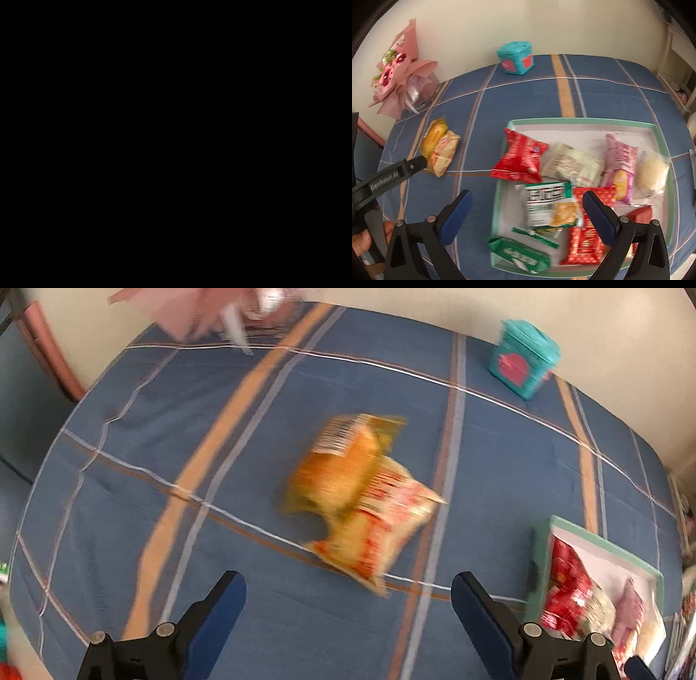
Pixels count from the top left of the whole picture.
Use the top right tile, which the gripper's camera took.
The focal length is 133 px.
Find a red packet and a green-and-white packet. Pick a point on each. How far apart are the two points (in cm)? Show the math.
Red packet: at (522, 159), depth ≈ 16.3 cm
Green-and-white packet: at (550, 203), depth ≈ 13.3 cm
Difference in the image plane ≈ 5.6 cm
Depth difference = 16.3 - 13.3 = 3.0 cm
Distance = √(difference in the image plane² + depth difference²) = √(5.6² + 3.0²) = 6.4 cm
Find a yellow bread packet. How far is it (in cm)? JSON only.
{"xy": [435, 135], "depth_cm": 24.0}
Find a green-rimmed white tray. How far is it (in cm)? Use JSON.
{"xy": [578, 122], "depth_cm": 20.1}
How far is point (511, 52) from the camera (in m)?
0.258
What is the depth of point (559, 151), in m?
0.202
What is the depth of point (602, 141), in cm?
19.9
